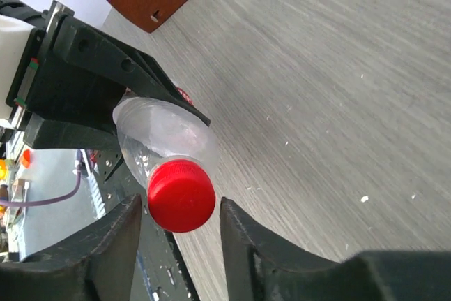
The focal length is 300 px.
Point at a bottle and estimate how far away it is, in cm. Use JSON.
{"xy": [165, 139], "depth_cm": 18.0}
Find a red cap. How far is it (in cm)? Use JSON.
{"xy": [182, 195], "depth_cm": 13.2}
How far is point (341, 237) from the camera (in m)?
0.226
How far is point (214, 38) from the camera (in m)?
0.368
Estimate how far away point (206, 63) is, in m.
0.370
